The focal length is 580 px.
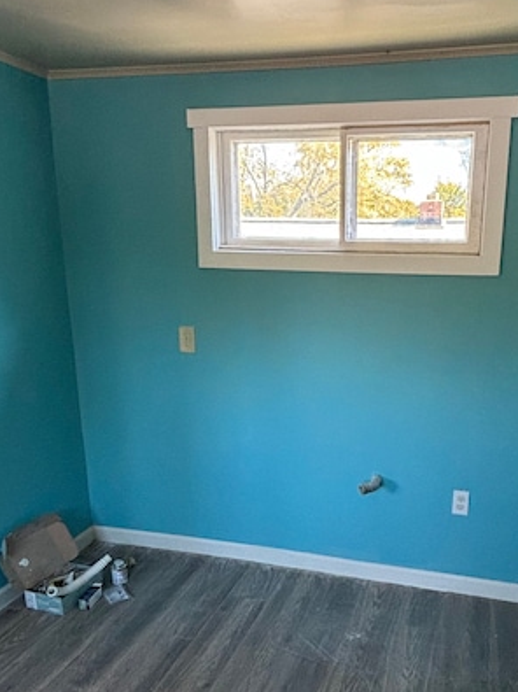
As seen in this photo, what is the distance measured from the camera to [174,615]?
2470 mm

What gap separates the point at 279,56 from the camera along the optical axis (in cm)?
245

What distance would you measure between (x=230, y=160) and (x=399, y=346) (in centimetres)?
110

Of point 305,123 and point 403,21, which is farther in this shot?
point 305,123

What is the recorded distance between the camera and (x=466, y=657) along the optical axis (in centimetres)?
207

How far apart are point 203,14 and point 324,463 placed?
1.76m

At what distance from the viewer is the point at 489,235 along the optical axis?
2.24 m

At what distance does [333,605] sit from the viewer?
96.9 inches

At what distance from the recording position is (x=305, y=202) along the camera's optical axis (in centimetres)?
259

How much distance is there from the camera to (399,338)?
2423 millimetres

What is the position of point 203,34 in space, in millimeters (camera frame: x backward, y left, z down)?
(-2221, 166, -1066)

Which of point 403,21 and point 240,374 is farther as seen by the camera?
point 240,374

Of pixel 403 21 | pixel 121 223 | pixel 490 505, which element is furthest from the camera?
pixel 121 223

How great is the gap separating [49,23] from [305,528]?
7.26ft

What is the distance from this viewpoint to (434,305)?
7.71ft

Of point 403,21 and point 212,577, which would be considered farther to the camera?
point 212,577

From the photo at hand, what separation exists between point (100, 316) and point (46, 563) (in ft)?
3.81

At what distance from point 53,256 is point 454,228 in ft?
5.90

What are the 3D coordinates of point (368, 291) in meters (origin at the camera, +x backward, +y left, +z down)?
(-2.44, -0.48, -0.21)

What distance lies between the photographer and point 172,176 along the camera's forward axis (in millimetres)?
2696

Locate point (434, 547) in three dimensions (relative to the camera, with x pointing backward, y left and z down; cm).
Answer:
(-249, -81, 93)

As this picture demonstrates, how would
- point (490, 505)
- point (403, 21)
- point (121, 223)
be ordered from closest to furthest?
1. point (403, 21)
2. point (490, 505)
3. point (121, 223)

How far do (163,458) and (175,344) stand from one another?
1.92ft
